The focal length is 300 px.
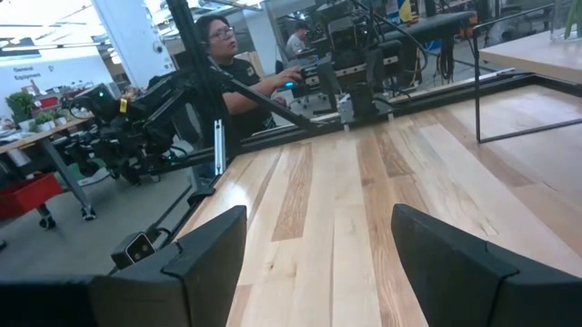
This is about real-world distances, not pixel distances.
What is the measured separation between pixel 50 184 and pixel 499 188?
391.9cm

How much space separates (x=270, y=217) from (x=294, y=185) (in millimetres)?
98

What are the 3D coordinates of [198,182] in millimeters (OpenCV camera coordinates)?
(-228, 42, 718)

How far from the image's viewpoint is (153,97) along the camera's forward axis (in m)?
0.794

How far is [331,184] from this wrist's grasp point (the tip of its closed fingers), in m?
0.397

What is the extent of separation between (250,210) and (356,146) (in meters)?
0.264

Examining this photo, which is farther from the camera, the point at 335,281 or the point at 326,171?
the point at 326,171

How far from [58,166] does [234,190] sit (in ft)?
10.601

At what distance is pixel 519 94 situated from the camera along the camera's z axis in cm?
60.9

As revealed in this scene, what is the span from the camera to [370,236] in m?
0.358

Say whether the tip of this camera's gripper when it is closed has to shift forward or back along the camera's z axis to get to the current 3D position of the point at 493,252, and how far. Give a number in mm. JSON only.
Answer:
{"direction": "back", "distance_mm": 41}

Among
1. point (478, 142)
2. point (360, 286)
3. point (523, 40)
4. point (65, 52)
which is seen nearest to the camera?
point (360, 286)

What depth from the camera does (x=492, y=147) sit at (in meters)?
0.457

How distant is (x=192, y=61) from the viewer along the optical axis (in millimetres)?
712

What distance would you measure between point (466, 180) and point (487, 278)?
394mm

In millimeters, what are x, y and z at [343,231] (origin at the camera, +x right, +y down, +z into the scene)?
(66, 86, 382)

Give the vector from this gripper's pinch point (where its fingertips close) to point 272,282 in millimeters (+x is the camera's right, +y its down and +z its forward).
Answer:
(-33, 116, 227)

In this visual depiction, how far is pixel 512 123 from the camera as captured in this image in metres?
0.506

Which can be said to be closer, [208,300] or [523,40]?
[208,300]

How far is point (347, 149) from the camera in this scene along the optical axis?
2.035 feet

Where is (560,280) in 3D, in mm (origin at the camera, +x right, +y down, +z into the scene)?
(50, 21, 54)

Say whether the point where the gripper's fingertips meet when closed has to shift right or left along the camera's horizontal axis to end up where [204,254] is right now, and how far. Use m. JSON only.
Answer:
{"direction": "left", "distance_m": 0.031}

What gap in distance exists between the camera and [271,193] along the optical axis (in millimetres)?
540

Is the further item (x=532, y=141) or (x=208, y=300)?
(x=532, y=141)

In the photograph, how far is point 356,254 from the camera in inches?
13.29

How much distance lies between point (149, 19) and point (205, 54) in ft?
10.221

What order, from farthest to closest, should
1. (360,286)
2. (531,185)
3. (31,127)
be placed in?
(31,127) → (531,185) → (360,286)
